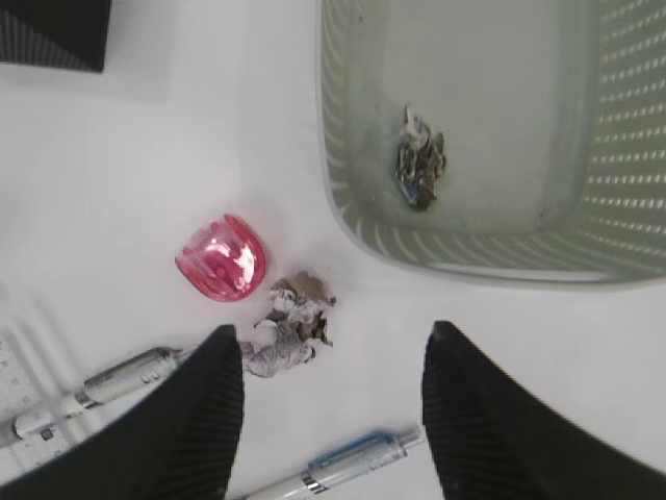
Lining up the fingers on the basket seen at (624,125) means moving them 143 mm right and 17 mm up.
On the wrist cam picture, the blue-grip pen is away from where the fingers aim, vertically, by 143 mm down.
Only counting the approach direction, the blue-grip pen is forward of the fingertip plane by 86 mm.
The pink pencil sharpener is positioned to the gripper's left.
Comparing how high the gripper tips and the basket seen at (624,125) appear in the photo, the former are lower.
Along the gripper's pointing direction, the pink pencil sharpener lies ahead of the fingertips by 124 mm.
